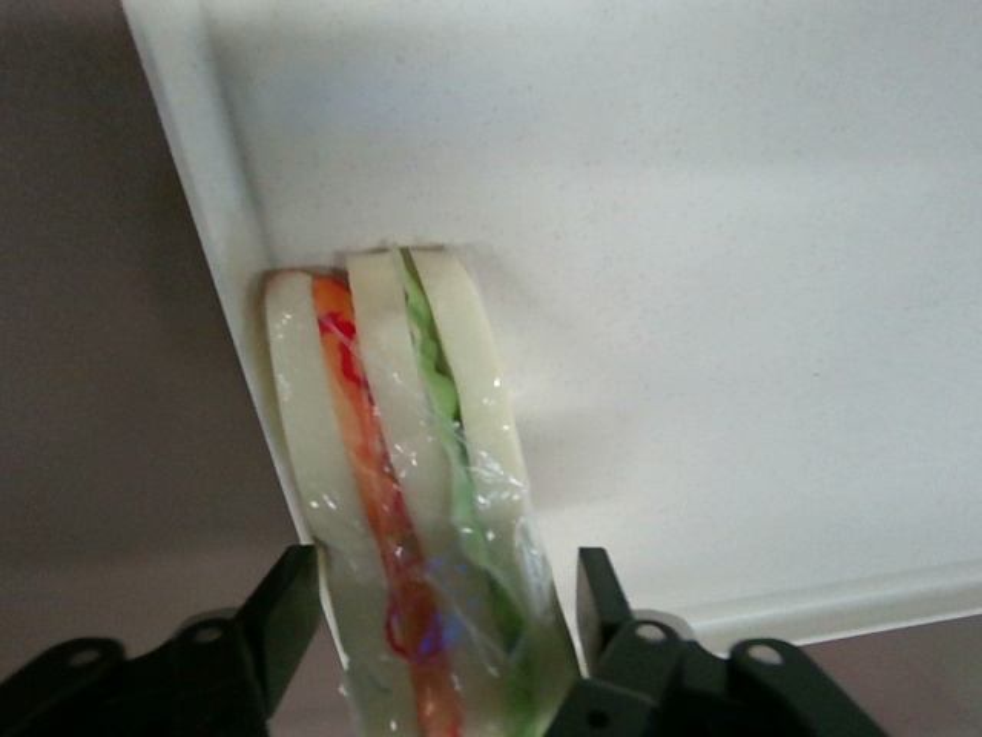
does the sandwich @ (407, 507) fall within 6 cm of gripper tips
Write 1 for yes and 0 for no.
1
